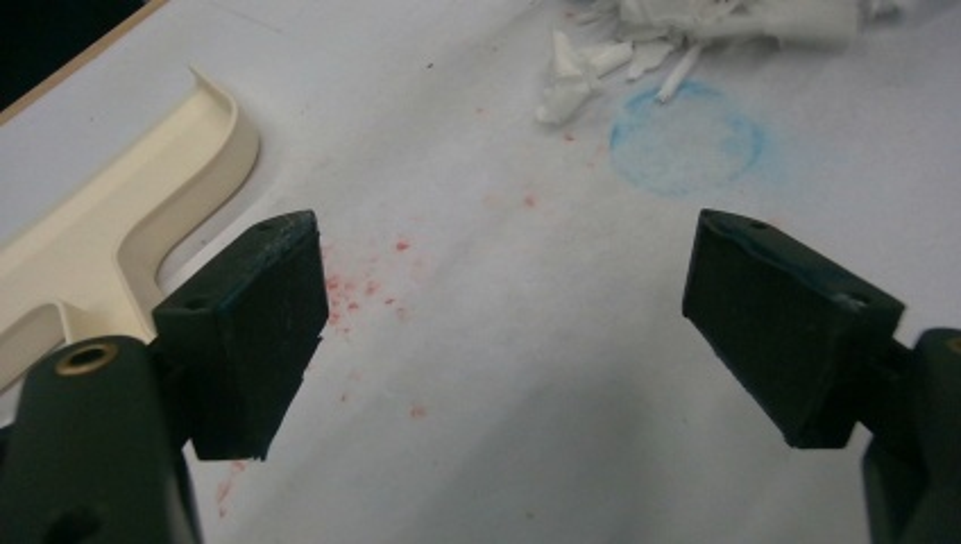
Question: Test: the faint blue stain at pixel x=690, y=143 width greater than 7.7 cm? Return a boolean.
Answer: false

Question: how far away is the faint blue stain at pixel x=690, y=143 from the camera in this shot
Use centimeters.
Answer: Close to 15.6 cm.

